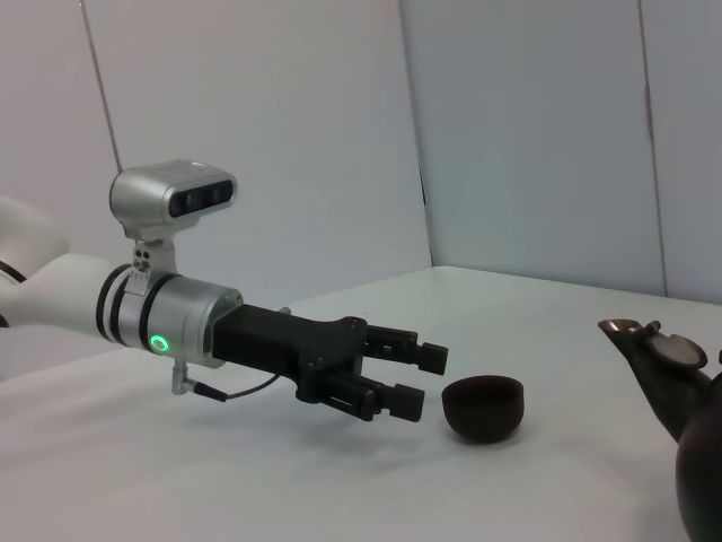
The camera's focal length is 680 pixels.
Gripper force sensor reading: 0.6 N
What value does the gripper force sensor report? The gripper force sensor reports a value of 0.6 N.
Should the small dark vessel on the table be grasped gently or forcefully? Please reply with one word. Gently
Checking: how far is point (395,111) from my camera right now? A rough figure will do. Roughly 94 centimeters
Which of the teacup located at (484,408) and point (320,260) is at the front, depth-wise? The teacup located at (484,408)
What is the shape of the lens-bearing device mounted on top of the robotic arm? It is an elongated, horizontal form with rounded ends.
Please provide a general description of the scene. A white and silver robotic arm with a black two-fingered gripper extends from the left over a white surface. A small dark cup rests near the gripper, and part of a dark vessel with a spout is visible at the right edge. Pale panels form the background.
